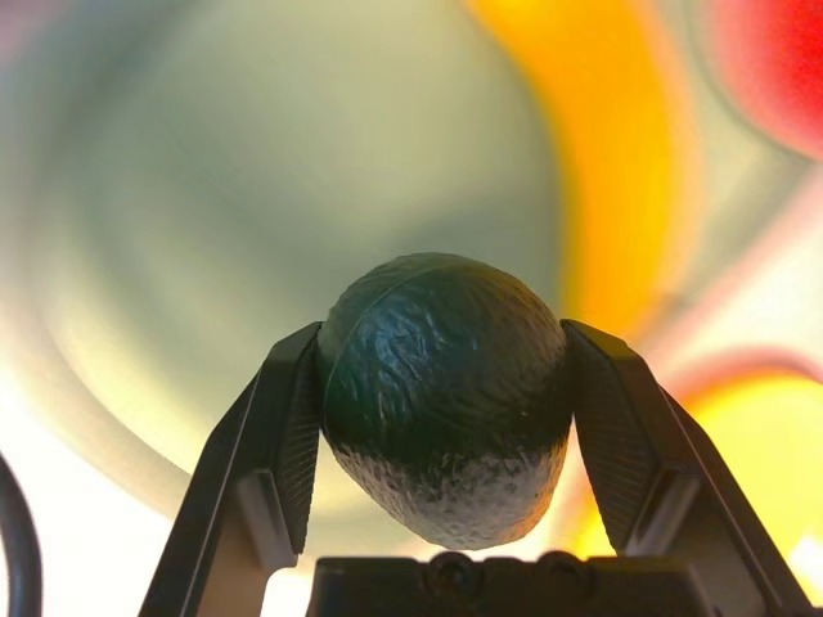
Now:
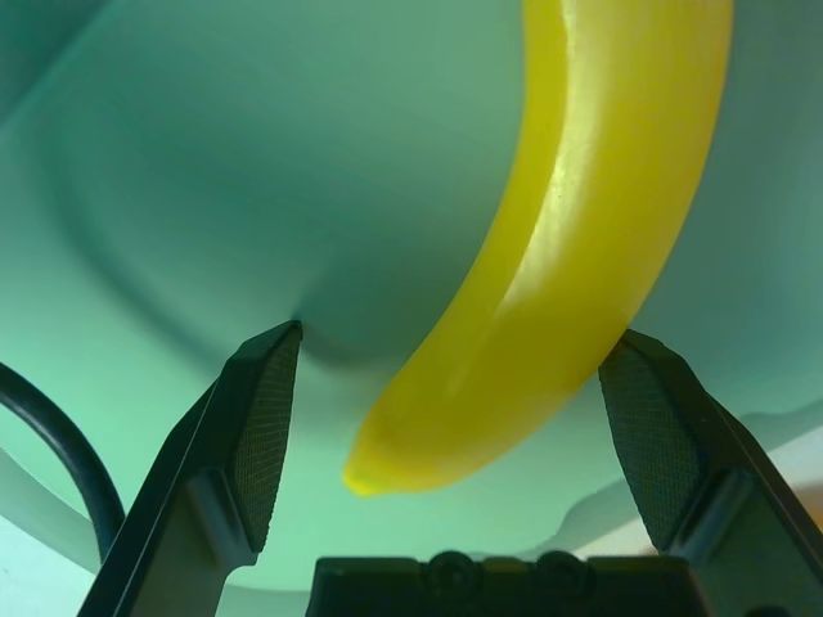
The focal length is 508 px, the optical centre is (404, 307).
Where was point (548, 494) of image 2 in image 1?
hidden
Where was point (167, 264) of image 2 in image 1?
[190, 183]
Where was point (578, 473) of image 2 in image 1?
hidden
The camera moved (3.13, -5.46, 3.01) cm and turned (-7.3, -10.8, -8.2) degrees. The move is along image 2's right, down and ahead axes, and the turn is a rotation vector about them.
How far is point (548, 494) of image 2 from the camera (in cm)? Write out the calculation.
In image 1: hidden, so can't triangulate
Depth by eye ≈ 16.6 cm
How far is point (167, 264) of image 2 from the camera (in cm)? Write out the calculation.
In image 1: (190, 183)
Lens distortion: small
Without the rotation = (190, 183) rotated by (7.3, 10.8, 8.2) degrees = (313, 98)
Parallax in y = 98 − 264 = -166 px
Pixels from centre = 98 − 307 = -209 px
Depth = (focal length × move down − pixels from centre × move ahead) ÷ parallax = (508 × (-5.46) − (-209) × 3.01) ÷ (-166) = (-2773.68 − (-629.09)) ÷ (-166) = -2144.59 ÷ (-166) = 12.9 cm
